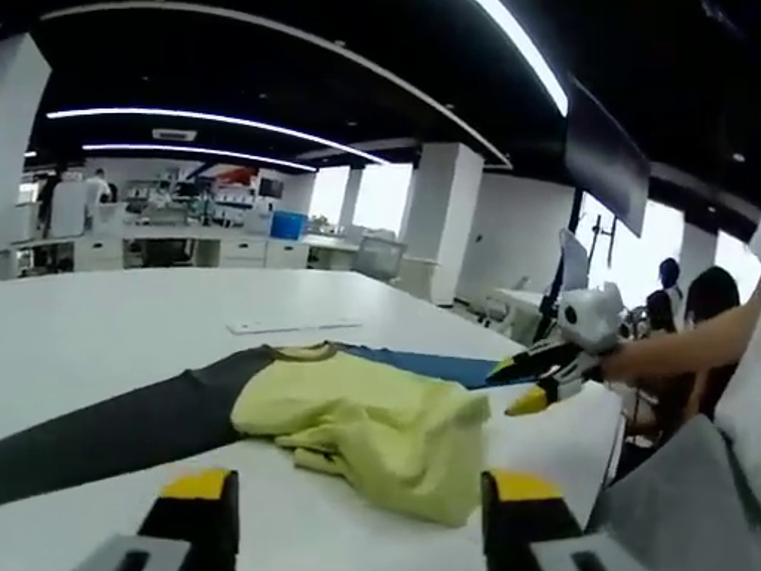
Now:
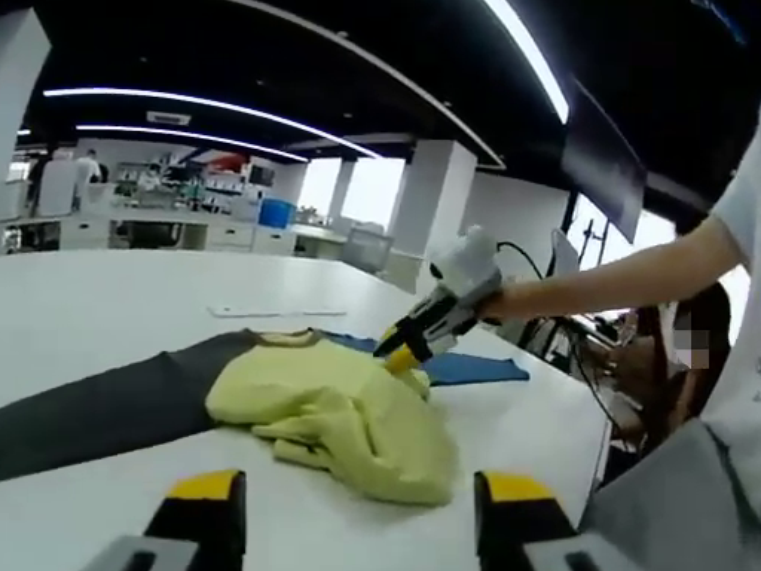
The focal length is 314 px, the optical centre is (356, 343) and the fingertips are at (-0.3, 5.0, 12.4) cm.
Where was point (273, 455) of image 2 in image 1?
[294, 463]
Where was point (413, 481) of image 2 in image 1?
[430, 489]
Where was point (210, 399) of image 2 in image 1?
[234, 413]
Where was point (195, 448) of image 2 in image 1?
[221, 459]
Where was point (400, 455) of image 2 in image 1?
[416, 463]
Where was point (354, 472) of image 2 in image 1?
[370, 480]
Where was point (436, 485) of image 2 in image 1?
[454, 493]
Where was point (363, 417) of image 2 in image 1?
[378, 425]
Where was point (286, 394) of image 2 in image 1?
[305, 406]
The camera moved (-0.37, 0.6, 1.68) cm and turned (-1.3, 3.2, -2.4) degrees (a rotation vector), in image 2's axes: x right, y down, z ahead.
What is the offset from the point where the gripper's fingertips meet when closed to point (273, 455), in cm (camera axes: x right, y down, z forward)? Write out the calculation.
In image 1: (294, 463)
Lens distortion: small
With the camera's turn undone = (294, 463) rotated by (1.3, -3.2, 2.4) degrees = (271, 453)
Parallax in x = 271 - 273 = -2 px, too small to triangulate
Depth by eye ≈ 26.1 cm
Right of the camera ≈ -7.4 cm
Down from the camera ≈ 10.1 cm
From the fingertips = (right, down, depth) - fingertips = (-7.4, 10.1, 26.1) - (-0.3, 5.0, 12.4) = (-7.1, 5.1, 13.7) cm
Between the fingers? no
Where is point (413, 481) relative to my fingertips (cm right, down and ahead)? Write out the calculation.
In image 1: (430, 489)
Lens distortion: too large to triangulate
Depth by eye ≈ 23.1 cm
Right of the camera ≈ 4.6 cm
Down from the camera ≈ 11.0 cm
From the fingertips = (right, down, depth) - fingertips = (4.6, 11.0, 23.1) - (-0.3, 5.0, 12.4) = (4.9, 6.0, 10.7) cm
Between the fingers? no
